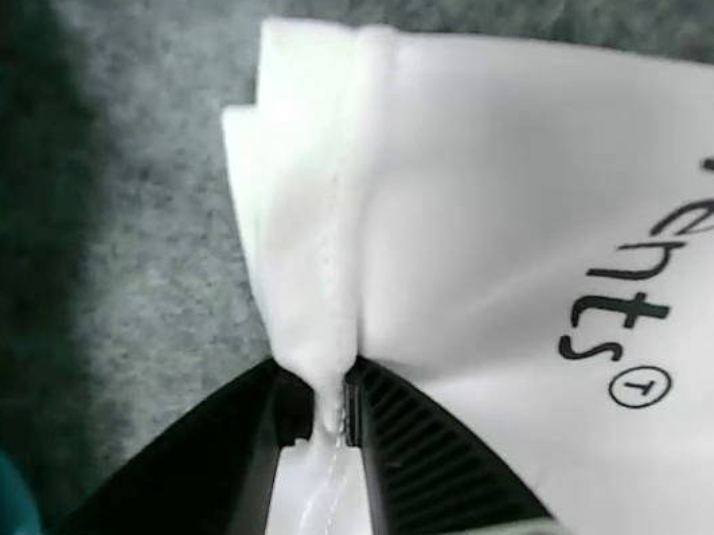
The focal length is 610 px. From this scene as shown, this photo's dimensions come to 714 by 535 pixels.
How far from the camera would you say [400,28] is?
106 mm

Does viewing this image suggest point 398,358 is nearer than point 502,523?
No

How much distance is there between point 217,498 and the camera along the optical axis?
0.287 ft

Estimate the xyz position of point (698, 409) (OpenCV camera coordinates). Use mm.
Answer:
(76, 32, 140)

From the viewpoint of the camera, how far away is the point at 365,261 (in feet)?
0.395

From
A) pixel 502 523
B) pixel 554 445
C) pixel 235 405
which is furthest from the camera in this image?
pixel 554 445

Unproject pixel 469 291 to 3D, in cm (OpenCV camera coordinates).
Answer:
(2.3, 0.5, 12.5)

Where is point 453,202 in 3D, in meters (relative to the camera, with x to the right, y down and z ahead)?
(0.018, -0.012, 0.115)

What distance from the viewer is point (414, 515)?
0.084 meters

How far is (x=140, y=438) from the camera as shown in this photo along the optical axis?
0.162 m

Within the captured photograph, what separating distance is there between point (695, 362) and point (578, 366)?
0.96 inches

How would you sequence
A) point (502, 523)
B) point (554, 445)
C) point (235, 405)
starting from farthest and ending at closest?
point (554, 445) > point (235, 405) > point (502, 523)

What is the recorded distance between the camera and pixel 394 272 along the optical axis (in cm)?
12.2

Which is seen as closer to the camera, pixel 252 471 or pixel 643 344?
pixel 252 471

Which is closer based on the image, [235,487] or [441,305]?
[235,487]

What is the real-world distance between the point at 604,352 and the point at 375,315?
0.051 m

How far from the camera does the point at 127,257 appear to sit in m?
0.131

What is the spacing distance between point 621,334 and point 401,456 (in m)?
0.063

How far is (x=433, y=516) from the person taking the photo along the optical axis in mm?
84

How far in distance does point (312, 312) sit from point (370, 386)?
0.75 inches

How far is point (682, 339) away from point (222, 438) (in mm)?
97

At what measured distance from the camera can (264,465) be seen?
0.103 m

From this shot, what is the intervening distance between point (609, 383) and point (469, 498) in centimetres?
6.5
